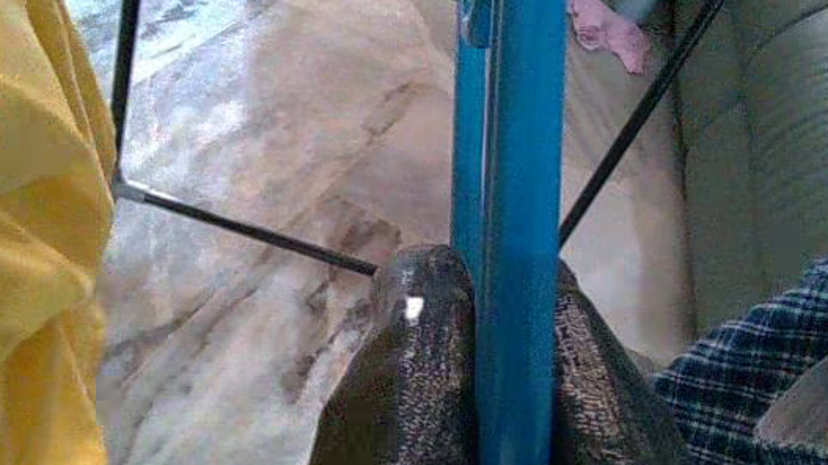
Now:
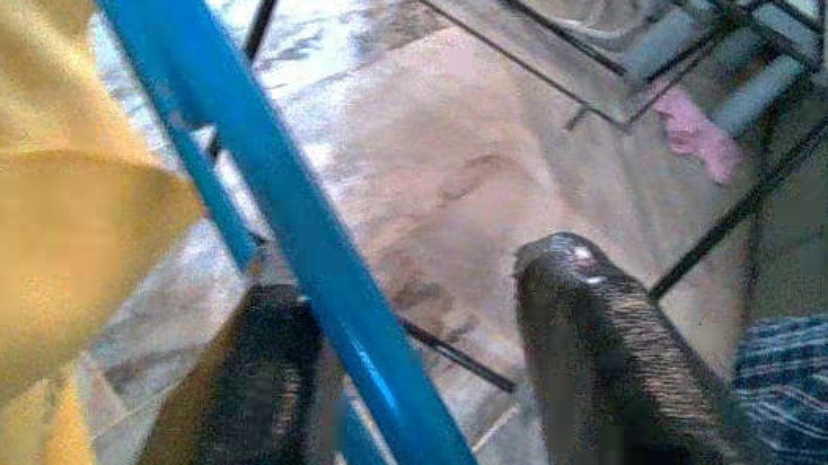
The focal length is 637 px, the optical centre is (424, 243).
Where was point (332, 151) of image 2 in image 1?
[245, 107]
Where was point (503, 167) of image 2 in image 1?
[422, 93]
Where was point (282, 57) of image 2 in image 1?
[168, 18]
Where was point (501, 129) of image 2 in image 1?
[413, 55]
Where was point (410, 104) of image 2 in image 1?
[315, 45]
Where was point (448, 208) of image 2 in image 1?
[376, 143]
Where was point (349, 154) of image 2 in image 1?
[263, 107]
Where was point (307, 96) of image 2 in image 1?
[204, 54]
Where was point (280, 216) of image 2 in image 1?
moved
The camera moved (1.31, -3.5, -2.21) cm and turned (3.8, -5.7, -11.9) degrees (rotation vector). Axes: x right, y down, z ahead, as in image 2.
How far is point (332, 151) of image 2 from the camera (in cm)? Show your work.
Same point in image 1: (245, 107)
Lens distortion: small
With the camera's turn undone = (245, 107) rotated by (-3.8, 5.7, 11.9) degrees = (339, 126)
Disparity in y = 126 − 151 = -25 px
Pixels from centre = 126 − 243 = -117 px
Depth = (focal length × move down − pixels from centre × move ahead) / disparity = (637 × (-3.5) − (-117) × (-2.21)) / (-25) = (-2229.5 − 258.57) / (-25) = -2488.07 / (-25) = 99.5 cm
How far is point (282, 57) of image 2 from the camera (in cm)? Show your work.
Same point in image 1: (168, 18)
Lens distortion: small
With the camera's turn undone = (168, 18) rotated by (-3.8, 5.7, 11.9) degrees = (288, 31)
Disparity in y = 31 − 57 = -26 px
Pixels from centre = 31 − 243 = -212 px
Depth = (focal length × move down − pixels from centre × move ahead) / disparity = (637 × (-3.5) − (-212) × (-2.21)) / (-26) = (-2229.5 − 468.52) / (-26) = -2698.02 / (-26) = 103.8 cm
